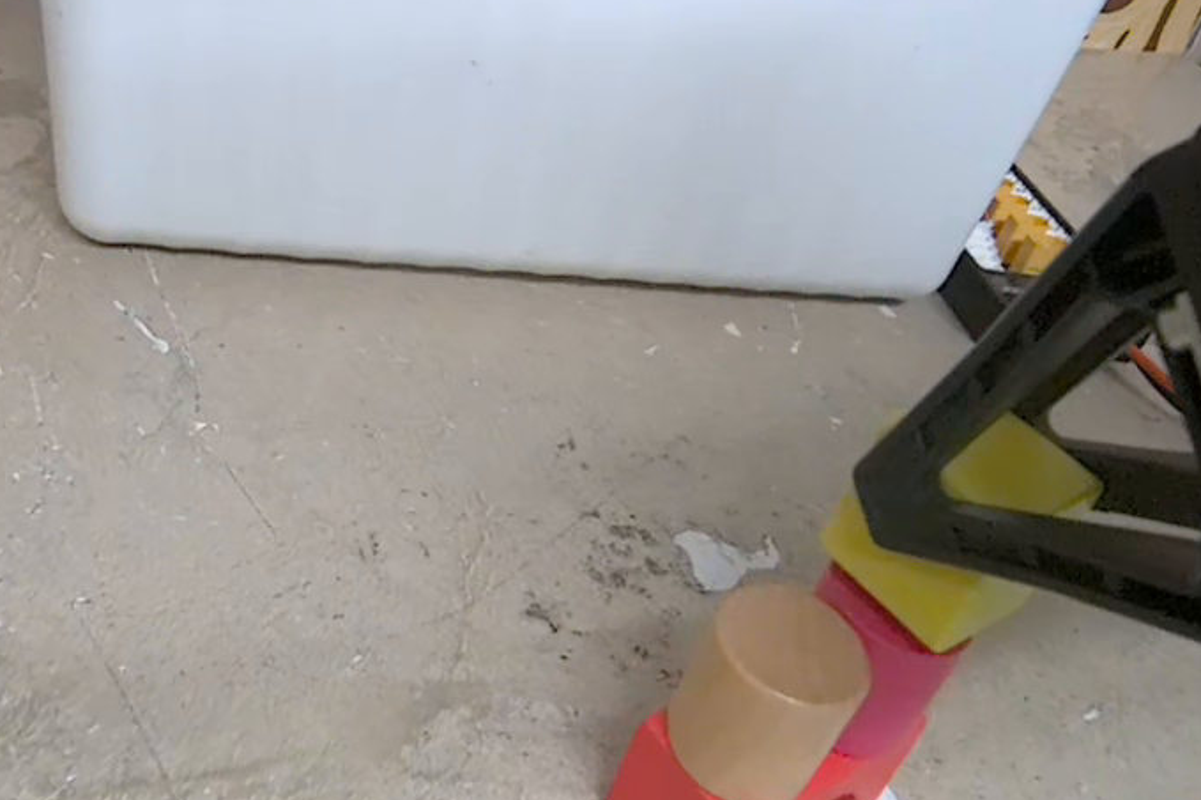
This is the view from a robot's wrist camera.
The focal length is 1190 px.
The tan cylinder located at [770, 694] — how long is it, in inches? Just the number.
1.6

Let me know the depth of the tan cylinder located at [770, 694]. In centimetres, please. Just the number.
21.0

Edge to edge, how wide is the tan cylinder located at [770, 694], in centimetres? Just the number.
2.8

